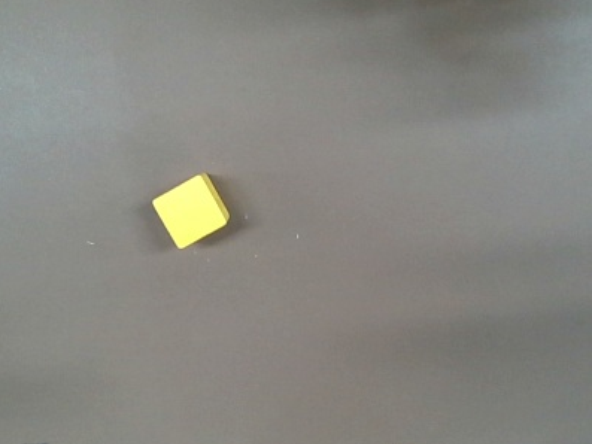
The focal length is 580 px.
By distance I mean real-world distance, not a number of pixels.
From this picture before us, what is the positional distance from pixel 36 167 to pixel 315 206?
0.266 metres

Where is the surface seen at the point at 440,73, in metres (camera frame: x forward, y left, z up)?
(0.545, -0.132, 0.136)

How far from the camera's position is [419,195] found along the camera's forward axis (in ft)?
1.833

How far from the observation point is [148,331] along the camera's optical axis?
0.561 metres

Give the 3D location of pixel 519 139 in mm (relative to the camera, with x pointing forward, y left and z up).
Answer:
(557, -209, 77)

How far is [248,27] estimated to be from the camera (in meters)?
0.529

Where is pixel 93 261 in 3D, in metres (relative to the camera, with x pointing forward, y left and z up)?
(0.549, 0.197, -0.038)

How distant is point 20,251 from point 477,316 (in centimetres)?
45.4

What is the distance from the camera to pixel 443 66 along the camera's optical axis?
54.4 cm

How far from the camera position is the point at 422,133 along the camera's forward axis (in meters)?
0.551

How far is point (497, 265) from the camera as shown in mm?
572

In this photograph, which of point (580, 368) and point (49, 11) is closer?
point (49, 11)

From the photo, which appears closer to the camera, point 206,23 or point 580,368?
point 206,23

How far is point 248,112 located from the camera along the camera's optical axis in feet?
1.769

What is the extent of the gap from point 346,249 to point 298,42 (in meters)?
0.197

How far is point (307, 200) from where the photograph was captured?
0.553m

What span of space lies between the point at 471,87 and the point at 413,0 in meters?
0.095

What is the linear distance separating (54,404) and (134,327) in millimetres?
120

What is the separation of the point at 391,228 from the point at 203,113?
20.8 cm

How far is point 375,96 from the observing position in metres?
0.544

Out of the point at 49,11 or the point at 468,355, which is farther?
the point at 468,355
